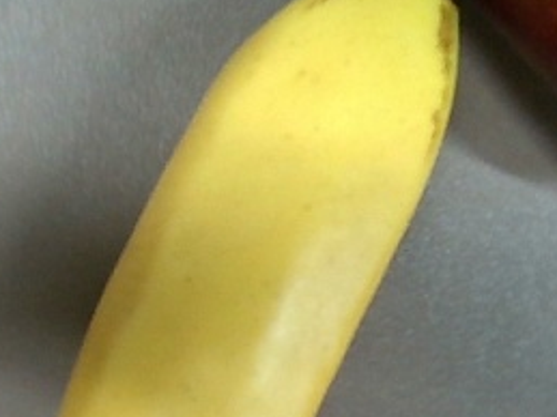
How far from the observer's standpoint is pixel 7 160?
5.47 inches

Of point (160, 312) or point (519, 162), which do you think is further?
point (519, 162)

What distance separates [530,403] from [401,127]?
7.3 cm

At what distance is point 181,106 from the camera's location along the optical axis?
144mm

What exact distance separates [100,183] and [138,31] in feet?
0.09

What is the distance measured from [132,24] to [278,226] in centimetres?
5.0

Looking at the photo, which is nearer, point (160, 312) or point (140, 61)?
point (160, 312)

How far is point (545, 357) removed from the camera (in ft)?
0.54

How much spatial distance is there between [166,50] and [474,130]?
0.184 ft

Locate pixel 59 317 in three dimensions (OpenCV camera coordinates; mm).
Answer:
(-39, 19, 143)

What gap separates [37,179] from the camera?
140mm

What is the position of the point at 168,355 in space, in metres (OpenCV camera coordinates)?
(-0.015, 0.020, 0.110)

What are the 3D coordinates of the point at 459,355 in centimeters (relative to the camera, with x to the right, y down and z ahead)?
(3.4, 2.8, 16.0)

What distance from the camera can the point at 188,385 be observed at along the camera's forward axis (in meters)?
0.11

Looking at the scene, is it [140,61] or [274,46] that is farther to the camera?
[140,61]

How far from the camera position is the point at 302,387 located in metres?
0.12

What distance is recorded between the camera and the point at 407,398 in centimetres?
15.8

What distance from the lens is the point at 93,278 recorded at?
14.4 cm

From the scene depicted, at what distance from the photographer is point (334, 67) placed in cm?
11.7
